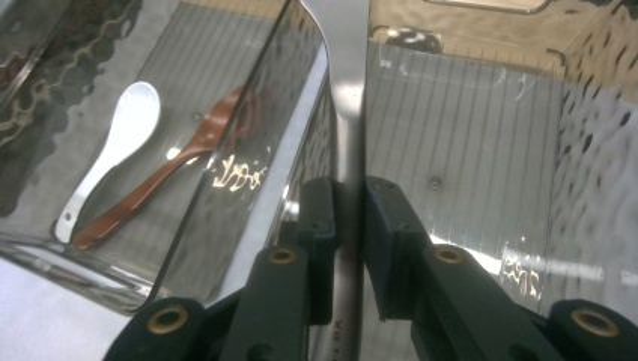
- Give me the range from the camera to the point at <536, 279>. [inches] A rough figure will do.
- 8 inches
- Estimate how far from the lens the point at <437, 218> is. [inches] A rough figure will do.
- 9 inches
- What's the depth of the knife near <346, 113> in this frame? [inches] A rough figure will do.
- 3 inches
